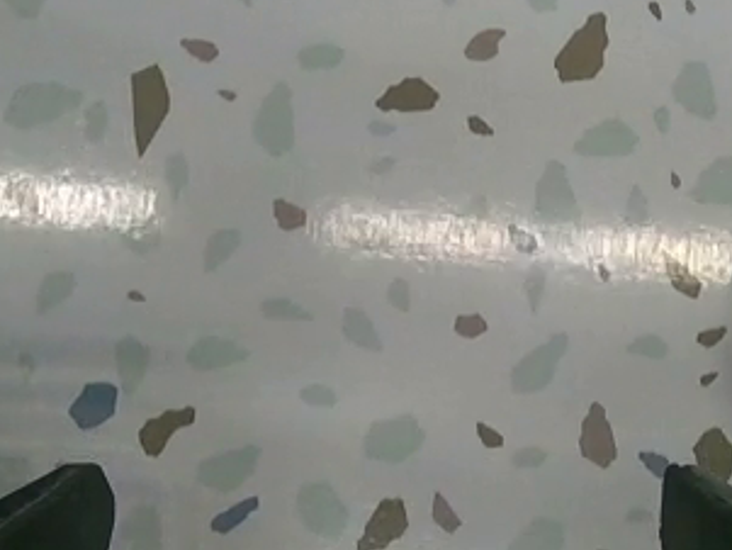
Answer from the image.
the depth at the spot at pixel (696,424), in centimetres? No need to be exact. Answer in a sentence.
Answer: The camera is separated from the spot at pixel (696,424) by 30 cm.
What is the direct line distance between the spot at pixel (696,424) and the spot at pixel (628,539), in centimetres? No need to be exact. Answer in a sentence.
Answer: The spot at pixel (628,539) lies at a distance from the spot at pixel (696,424) of about 4 cm.
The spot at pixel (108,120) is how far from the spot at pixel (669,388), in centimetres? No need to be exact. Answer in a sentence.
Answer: Measured point to point, the spot at pixel (669,388) and the spot at pixel (108,120) are 19 cm apart.
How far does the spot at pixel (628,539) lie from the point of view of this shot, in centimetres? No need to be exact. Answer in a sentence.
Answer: The camera sees the spot at pixel (628,539) at a depth of 30 cm.
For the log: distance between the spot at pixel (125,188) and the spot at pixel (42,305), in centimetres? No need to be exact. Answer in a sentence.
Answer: A straight line from the spot at pixel (125,188) to the spot at pixel (42,305) would be 4 cm long.
